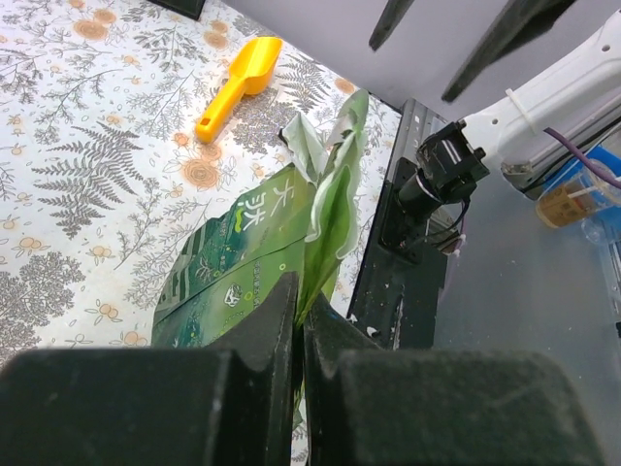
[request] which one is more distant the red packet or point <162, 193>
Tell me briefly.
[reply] There isn't a red packet in this view.
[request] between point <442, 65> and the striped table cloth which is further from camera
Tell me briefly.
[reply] I'd need a view that shows the striped table cloth, and this one doesn't.
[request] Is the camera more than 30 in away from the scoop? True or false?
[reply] False
